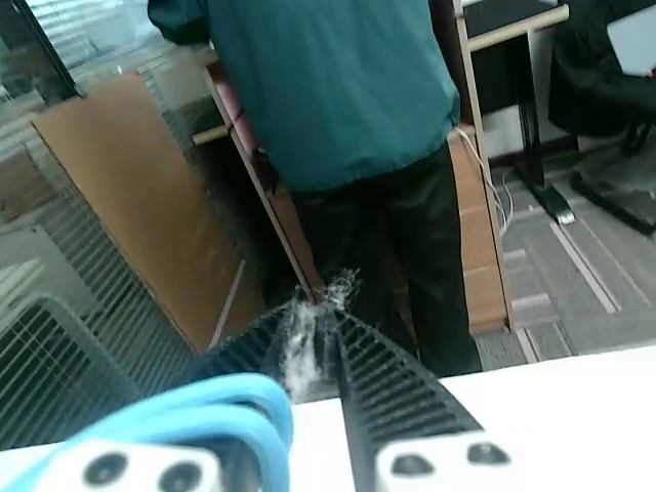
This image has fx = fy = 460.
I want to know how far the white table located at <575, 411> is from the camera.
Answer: Approx. 29.3 centimetres.
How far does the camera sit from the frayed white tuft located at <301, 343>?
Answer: Approx. 12.2 centimetres.
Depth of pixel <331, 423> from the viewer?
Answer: Approx. 34.5 centimetres.
